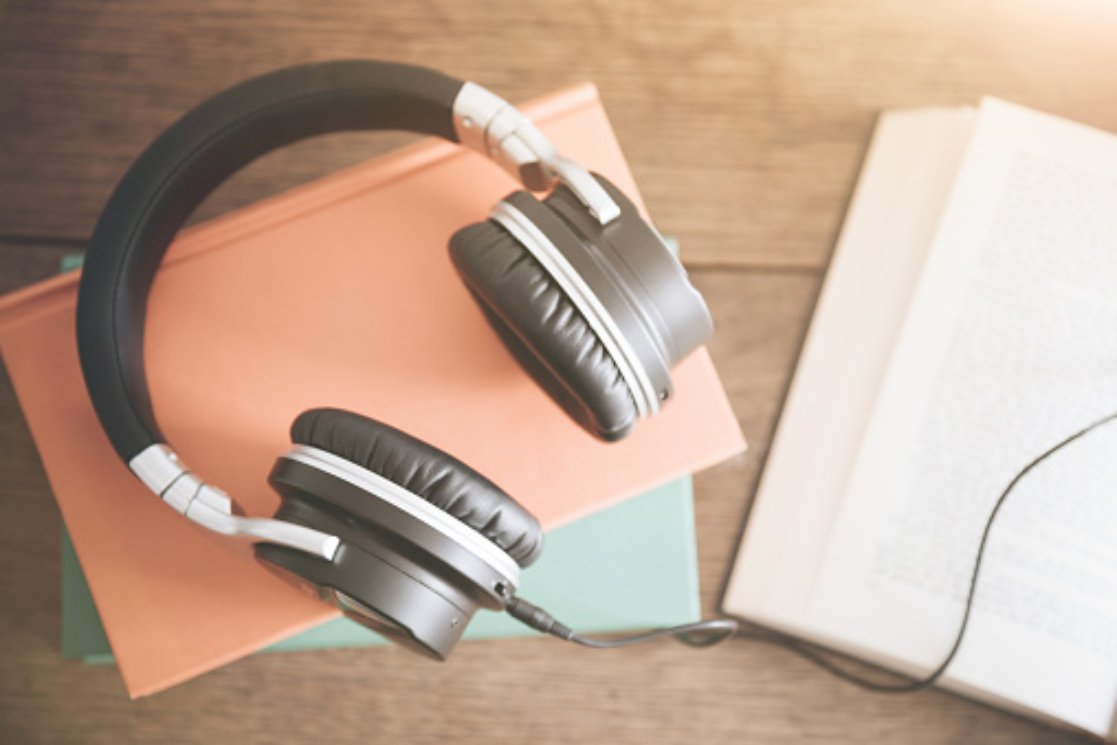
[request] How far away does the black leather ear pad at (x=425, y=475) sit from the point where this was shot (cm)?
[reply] About 32.6 cm from the camera.
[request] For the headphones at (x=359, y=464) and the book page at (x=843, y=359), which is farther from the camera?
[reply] The book page is more distant.
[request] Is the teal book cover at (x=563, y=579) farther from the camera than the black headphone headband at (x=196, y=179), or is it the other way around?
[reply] Farther: the teal book cover
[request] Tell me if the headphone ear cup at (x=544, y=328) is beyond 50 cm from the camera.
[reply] no
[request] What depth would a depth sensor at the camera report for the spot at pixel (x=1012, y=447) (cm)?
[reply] 42.2 cm from the camera.
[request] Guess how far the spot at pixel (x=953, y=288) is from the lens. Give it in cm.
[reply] 43.0 cm or so.
